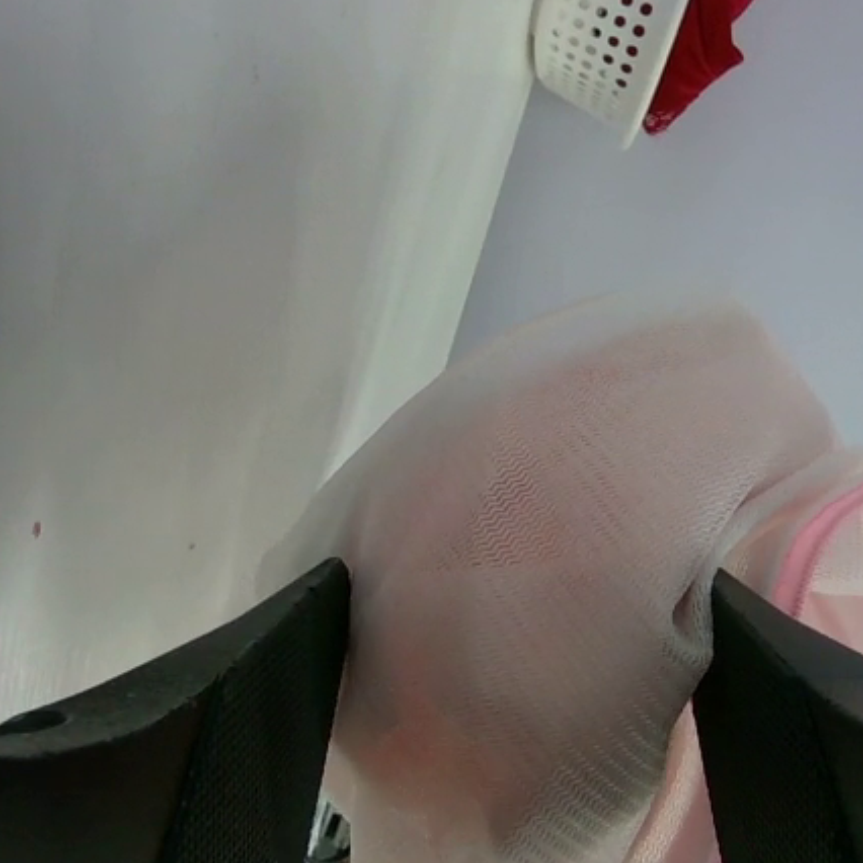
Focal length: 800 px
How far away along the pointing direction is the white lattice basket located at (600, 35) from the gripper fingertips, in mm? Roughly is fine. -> 439
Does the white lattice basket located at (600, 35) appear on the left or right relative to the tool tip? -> right
